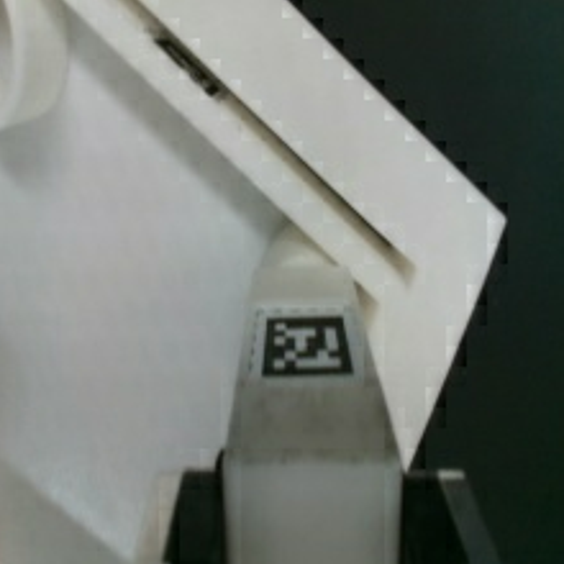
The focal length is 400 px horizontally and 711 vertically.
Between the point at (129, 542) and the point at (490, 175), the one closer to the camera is the point at (490, 175).
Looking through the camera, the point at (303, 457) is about 66 mm away.
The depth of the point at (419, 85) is 144 mm.
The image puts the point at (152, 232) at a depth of 156 mm.
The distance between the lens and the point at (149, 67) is 120 mm.
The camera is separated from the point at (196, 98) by 120 mm.
